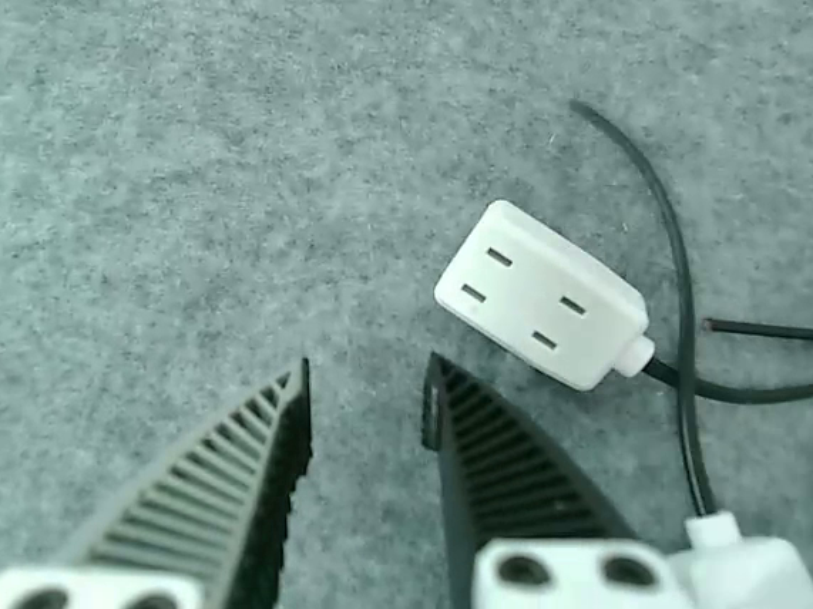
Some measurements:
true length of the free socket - 56 millimeters
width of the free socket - 32 millimeters
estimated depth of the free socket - 165 millimeters
